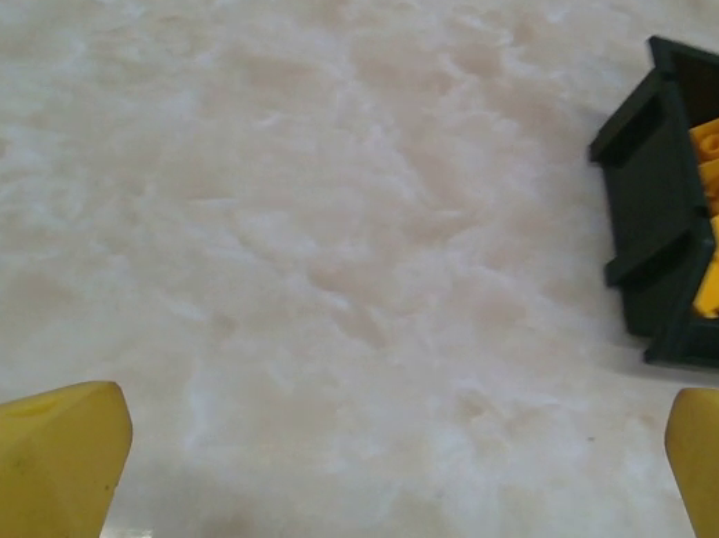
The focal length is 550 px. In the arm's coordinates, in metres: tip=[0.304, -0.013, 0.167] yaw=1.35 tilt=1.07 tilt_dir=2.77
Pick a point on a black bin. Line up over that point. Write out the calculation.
Black bin: at (665, 244)
Going straight down, the gripper lands at: (296, 506)
Gap right in the picture ~ 0.158 m
Gap up in the picture ~ 0.111 m
Picture right, in the arm's axes = (cos(yaw), sin(yaw)) = (cos(1.35), sin(1.35)) = (0.219, 0.976)
Picture up, in the arm's axes = (-sin(yaw), cos(yaw)) = (-0.976, 0.219)
Move = gap right * picture right + gap up * picture up = 0.158 * (0.219, 0.976) + 0.111 * (-0.976, 0.219) = (-0.074, 0.179) m
New position = tip + move = (0.304, -0.013) + (-0.074, 0.179) = (0.230, 0.166) m
Distance to move = sqrt((-0.074)**2 + 0.179**2) = 0.194 m
Lined up to begin with (within 0.02 m)? 0.194 >= 0.02, so no
